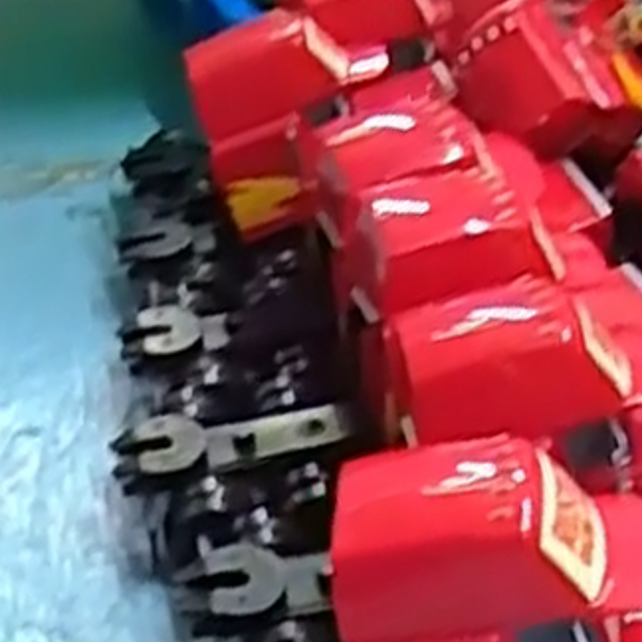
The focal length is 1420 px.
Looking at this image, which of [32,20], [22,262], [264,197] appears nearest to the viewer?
[264,197]

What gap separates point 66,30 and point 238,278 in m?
0.327

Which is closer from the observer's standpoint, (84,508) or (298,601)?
(298,601)

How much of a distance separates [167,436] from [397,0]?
26.6cm

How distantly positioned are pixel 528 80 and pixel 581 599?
1.030ft

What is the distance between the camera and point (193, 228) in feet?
2.071

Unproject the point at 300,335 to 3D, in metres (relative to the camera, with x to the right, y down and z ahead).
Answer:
(-0.008, 0.006, 0.558)

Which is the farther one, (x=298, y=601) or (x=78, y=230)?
(x=78, y=230)

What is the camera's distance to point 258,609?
0.434 m

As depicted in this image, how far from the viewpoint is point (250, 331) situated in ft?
1.841

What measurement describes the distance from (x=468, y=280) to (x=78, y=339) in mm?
222

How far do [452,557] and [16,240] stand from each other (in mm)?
396

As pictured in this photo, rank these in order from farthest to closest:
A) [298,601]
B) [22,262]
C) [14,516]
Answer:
[22,262]
[14,516]
[298,601]

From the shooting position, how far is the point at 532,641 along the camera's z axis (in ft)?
1.147

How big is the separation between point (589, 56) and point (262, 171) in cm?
14.6

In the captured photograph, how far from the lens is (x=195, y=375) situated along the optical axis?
544 mm

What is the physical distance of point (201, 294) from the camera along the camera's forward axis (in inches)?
23.11

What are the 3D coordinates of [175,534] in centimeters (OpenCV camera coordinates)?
(-5.0, 7.2, 48.0)

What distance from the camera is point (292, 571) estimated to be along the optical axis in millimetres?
453

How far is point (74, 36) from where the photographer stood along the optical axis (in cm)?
85.4

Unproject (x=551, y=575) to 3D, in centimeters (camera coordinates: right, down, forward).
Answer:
(5.5, 6.1, 34.1)

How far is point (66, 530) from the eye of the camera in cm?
50.9

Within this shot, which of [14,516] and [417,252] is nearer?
[417,252]
